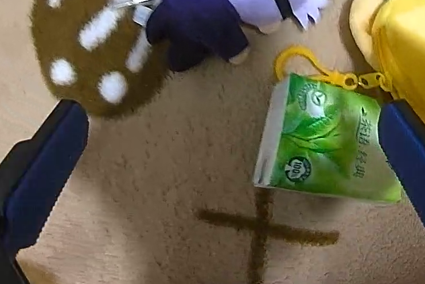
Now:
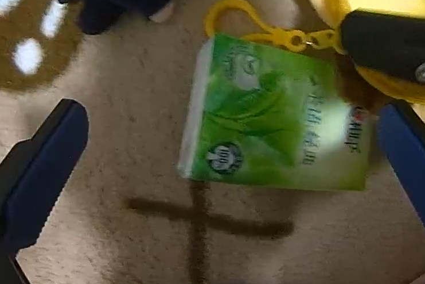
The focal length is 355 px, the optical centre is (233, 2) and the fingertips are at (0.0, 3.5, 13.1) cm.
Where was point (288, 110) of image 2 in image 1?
[345, 134]
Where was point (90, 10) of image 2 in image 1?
[176, 51]
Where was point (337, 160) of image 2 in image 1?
[380, 174]
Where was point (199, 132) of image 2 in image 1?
[278, 149]
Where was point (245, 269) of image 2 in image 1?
[297, 273]
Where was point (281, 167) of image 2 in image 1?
[339, 177]
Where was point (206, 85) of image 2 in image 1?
[283, 113]
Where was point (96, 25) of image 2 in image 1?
[182, 63]
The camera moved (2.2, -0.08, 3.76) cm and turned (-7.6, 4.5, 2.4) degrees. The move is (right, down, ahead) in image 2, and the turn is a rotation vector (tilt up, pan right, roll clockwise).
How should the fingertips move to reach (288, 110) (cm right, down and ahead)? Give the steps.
In image 1: (345, 134)
Lens distortion: too large to triangulate
Depth ~ 12.4 cm
Right of the camera ~ 2.0 cm
Down from the camera ~ 3.9 cm
Offset = (right, down, depth) - fingertips = (2.0, 3.9, 12.4) - (0.0, 3.5, 13.1) = (2.0, 0.4, -0.7) cm
Between the fingers? maybe
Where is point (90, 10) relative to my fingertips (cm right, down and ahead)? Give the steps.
In image 1: (176, 51)
Lens distortion: too large to triangulate
Depth ~ 15.2 cm
Right of the camera ~ -6.5 cm
Down from the camera ~ 0.4 cm
Offset = (right, down, depth) - fingertips = (-6.5, 0.4, 15.2) - (0.0, 3.5, 13.1) = (-6.5, -3.1, 2.1) cm
Between the fingers? no
